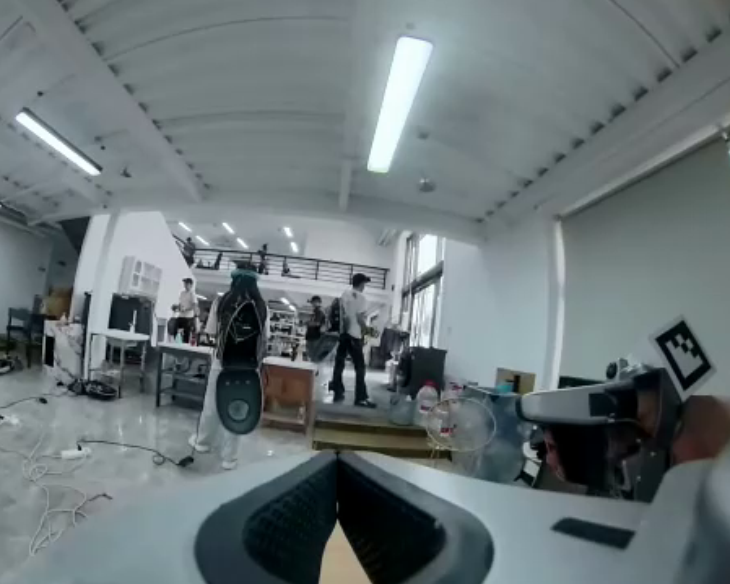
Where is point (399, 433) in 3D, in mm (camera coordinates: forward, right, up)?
(2499, 421, -1586)

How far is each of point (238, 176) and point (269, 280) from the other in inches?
136.99

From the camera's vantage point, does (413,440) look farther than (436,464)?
Yes

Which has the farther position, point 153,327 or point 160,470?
point 153,327

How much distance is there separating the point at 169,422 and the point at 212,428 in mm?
878

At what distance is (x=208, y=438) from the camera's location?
152.3cm

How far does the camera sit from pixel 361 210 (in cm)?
315.1

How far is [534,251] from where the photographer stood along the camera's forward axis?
2.42m

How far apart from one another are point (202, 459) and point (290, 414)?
1.24m

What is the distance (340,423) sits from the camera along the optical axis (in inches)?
95.90

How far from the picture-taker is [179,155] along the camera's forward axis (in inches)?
86.53

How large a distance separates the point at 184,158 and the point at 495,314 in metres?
4.17

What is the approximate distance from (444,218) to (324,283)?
3589 millimetres

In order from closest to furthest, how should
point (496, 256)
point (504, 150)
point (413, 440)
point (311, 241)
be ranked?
point (504, 150) < point (413, 440) < point (496, 256) < point (311, 241)

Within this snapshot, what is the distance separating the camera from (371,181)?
2.83 m

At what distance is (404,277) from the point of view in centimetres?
631.3

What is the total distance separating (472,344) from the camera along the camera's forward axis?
3.34 metres

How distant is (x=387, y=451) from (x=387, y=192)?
115.94 inches

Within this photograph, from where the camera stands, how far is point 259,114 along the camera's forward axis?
1.84 metres

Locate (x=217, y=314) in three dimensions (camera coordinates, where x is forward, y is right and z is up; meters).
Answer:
(1.555, -1.048, -0.139)

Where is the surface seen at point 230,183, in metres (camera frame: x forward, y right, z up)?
(2.866, -1.714, 1.487)

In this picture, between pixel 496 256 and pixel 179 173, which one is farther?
pixel 496 256

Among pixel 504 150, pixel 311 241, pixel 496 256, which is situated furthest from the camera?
pixel 311 241
